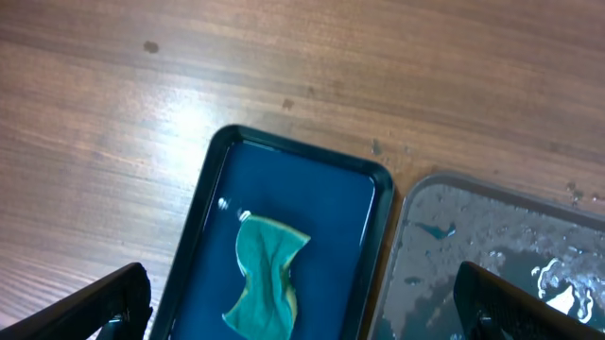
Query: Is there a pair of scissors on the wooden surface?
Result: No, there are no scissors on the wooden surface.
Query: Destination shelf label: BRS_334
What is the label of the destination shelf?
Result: BRS_334
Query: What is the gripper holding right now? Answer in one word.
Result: Nothing
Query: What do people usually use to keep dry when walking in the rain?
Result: An umbrella or a raincoat
Query: Looking at this photo, what's the depth of the surface at (x=44, y=253), in inches?
Result: 12.9 inches.
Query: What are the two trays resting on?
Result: The two trays are resting on a brown wooden surface.
Query: Report the depth value at the narrow glossy blue tray at (x=350, y=237). Measure in inches.
Result: 13.0 inches.
